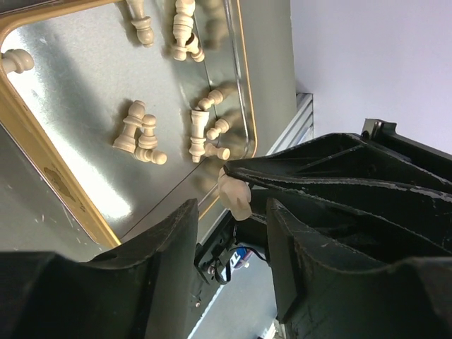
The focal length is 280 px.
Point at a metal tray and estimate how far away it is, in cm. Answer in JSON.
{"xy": [93, 68], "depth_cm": 19.5}
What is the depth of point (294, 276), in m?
0.07
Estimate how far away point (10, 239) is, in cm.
18.1
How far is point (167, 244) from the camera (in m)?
0.09
